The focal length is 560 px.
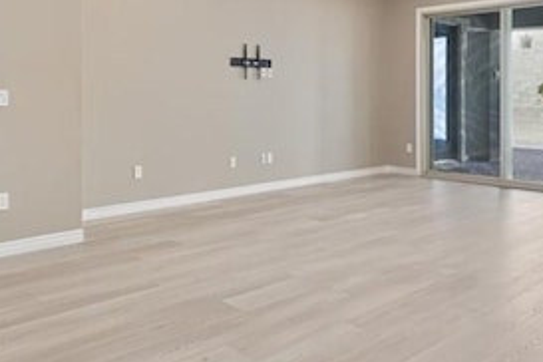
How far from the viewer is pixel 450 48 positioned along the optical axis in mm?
8157

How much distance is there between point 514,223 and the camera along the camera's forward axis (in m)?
5.27

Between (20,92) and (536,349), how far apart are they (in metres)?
3.75

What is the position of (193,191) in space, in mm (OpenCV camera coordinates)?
(-871, 99, 6308)

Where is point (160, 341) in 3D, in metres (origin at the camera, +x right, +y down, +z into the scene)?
(-0.54, 0.76, 2.79)

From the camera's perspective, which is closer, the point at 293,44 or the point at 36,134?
the point at 36,134

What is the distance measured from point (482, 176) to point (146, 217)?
4.74 m

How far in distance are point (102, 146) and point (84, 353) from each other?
3146 mm

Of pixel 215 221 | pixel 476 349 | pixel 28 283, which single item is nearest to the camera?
pixel 476 349

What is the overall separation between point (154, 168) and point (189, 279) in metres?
2.46

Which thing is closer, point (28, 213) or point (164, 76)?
point (28, 213)

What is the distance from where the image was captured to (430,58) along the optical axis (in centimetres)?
826

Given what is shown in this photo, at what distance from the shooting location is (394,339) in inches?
111

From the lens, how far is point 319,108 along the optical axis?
25.2 ft

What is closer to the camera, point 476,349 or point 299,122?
point 476,349

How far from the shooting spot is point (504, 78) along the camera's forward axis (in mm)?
7259

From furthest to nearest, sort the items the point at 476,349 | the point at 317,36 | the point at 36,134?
the point at 317,36
the point at 36,134
the point at 476,349

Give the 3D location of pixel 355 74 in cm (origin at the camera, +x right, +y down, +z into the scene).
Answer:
(125, -161, 820)

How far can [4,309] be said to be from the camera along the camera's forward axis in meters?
3.18

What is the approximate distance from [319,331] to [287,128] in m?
4.62

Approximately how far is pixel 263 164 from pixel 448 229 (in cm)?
270

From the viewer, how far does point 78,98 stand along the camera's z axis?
4489mm

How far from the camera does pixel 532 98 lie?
714 centimetres
